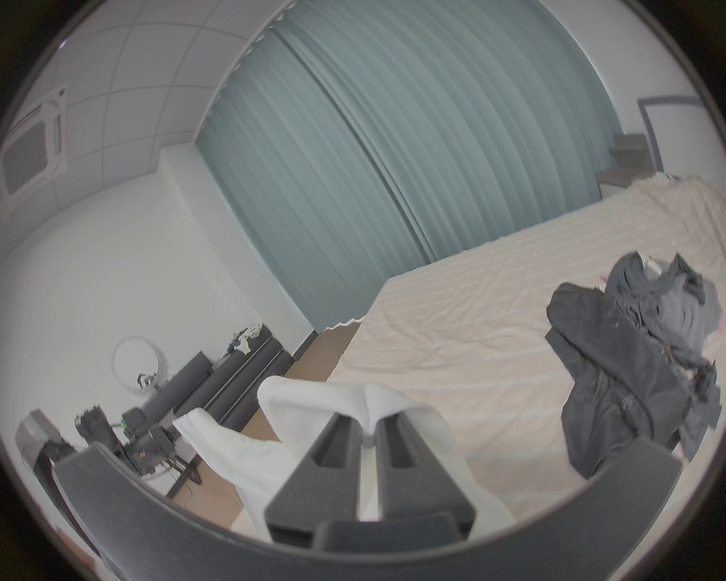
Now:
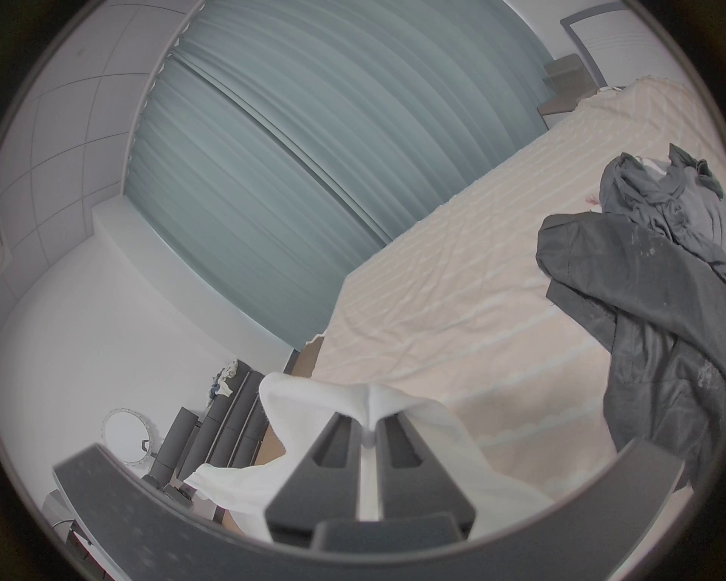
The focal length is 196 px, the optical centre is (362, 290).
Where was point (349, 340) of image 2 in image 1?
[386, 332]
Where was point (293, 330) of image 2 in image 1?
[321, 314]
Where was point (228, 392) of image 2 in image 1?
[246, 350]
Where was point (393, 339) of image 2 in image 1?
[426, 340]
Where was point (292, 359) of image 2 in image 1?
[310, 339]
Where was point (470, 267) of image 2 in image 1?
[498, 302]
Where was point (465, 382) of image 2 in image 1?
[475, 378]
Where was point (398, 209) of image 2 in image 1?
[449, 234]
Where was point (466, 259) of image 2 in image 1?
[497, 296]
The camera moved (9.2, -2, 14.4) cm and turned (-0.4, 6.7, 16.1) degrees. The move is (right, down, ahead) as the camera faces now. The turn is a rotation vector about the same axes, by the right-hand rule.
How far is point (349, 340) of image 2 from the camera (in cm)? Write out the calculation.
Match in image 1: (386, 332)
Lens distortion: small
Corrected for the turn = (386, 332) rotated by (0.4, -6.7, -16.1) degrees = (374, 325)
Shift in x = 374 - 349 = 25 px
Pixels from centre = 374 - 362 = 12 px
Depth = (focal length × move right - pixels from centre × move ahead) / shift = (196 × 9.2 - 12 × 14.4) / 25 = (1803.2 - 172.8) / 25 = 1630.4 / 25 = 65.2 cm
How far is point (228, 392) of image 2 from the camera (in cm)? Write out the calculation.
Match in image 1: (246, 350)
Lens distortion: too large to triangulate
Depth by eye ≈ 139.0 cm
